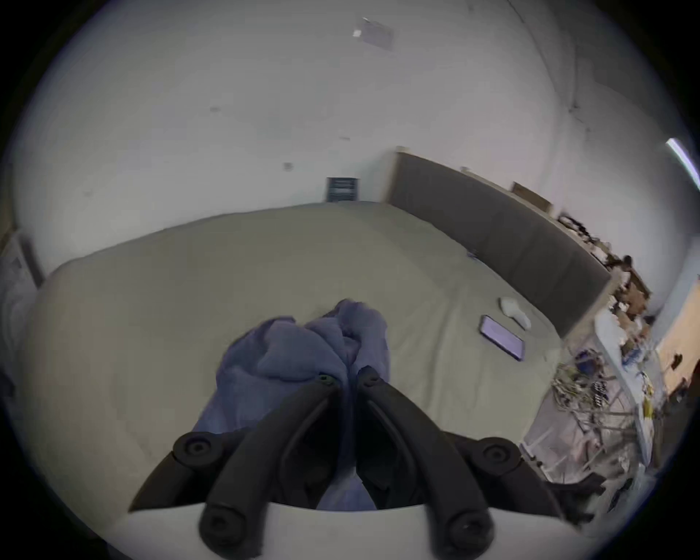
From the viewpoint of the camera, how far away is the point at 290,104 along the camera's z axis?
63.9 centimetres

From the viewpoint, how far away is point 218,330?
35.0 centimetres

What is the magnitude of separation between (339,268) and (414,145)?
41.73 inches

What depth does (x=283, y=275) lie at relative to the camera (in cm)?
51.3

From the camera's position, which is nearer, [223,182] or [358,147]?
[223,182]

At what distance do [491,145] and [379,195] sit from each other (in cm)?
139.1

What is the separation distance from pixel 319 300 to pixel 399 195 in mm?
792

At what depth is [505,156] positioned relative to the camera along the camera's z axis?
1.549 meters

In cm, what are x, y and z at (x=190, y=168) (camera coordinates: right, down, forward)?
(-64.7, -45.5, 58.9)

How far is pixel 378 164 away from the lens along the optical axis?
1.055m

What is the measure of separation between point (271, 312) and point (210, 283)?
0.192m

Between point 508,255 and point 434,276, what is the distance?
0.313m

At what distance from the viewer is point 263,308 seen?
0.418m

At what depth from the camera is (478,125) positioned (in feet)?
3.796

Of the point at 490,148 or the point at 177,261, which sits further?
the point at 490,148

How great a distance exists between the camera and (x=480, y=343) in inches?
17.60

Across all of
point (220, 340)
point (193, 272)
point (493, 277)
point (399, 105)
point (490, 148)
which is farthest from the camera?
point (490, 148)

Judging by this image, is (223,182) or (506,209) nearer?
(506,209)

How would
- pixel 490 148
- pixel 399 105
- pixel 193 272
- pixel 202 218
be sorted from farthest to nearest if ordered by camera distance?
pixel 490 148
pixel 399 105
pixel 202 218
pixel 193 272

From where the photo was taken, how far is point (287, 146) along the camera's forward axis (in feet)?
2.512

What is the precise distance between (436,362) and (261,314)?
14.95 inches

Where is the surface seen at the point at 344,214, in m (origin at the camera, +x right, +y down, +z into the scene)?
(-0.026, -0.295, 0.887)

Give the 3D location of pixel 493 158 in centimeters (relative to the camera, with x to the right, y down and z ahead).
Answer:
(140.3, -119.8, 147.3)
